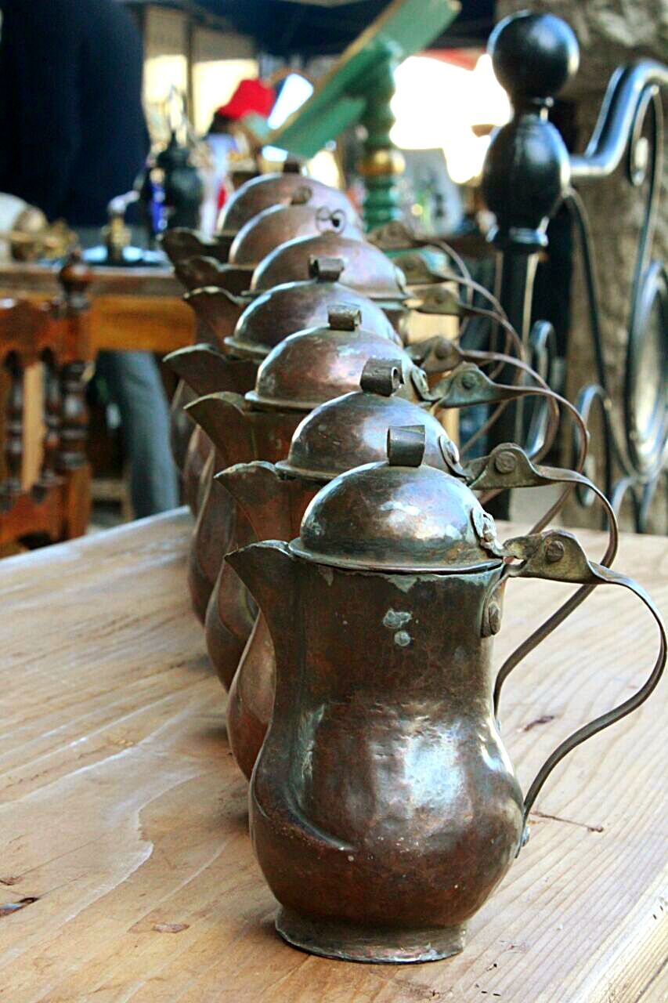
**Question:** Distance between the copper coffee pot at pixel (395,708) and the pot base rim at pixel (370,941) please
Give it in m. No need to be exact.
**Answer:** About 0.09m.

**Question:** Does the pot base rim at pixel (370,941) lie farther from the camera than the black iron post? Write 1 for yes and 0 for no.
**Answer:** 0

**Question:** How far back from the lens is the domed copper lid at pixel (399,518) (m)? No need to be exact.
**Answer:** About 0.74m.

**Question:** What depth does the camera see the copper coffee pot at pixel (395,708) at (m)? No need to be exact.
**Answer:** About 0.76m.

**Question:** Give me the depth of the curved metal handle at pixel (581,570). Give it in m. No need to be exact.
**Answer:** About 0.76m.

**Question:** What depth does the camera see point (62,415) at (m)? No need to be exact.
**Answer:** About 2.33m.

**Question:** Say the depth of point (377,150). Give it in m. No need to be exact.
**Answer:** About 2.27m.

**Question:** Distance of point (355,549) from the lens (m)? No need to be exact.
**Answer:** About 0.75m.

